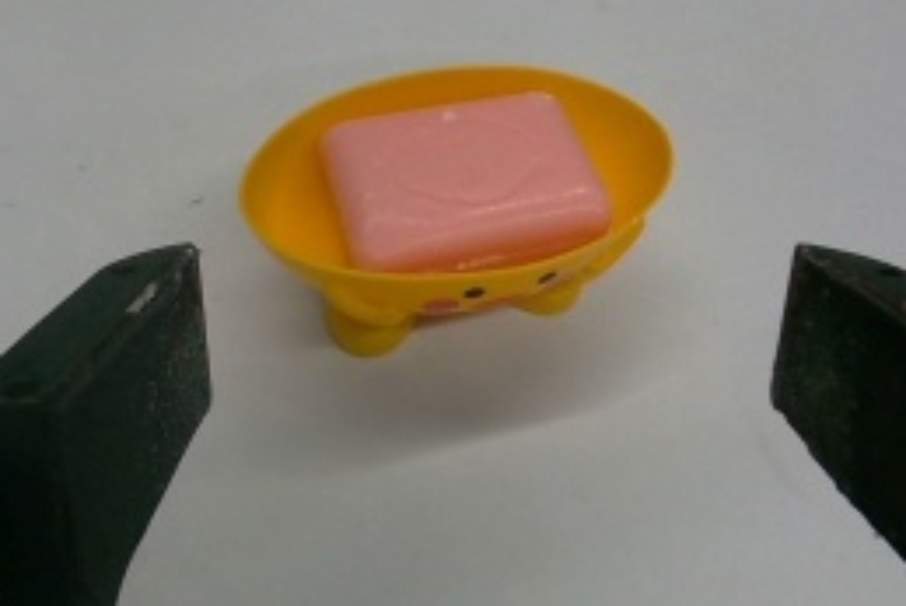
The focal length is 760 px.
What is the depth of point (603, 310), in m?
0.258
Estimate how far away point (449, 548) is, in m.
0.209
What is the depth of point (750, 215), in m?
0.290
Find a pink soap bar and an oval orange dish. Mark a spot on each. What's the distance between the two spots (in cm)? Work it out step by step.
Pink soap bar: pixel (466, 190), depth ~ 21.1 cm
Oval orange dish: pixel (376, 299), depth ~ 19.9 cm
Gap in the image plane ~ 3.8 cm
Depth gap = 21.1 - 19.9 = 1.2 cm
Distance = sqrt(gap in the image plane**2 + depth gap**2) = sqrt(3.8**2 + 1.2**2) = 4.0 cm
